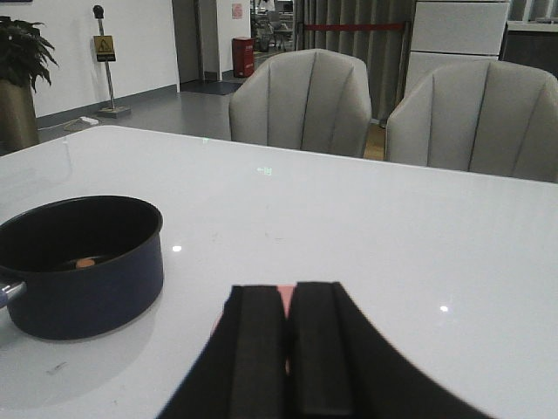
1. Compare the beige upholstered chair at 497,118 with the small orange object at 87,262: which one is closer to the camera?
small orange object
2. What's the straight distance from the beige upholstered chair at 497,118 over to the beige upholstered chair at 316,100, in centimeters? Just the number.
54.4
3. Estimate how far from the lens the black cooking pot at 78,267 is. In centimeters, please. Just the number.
53.5
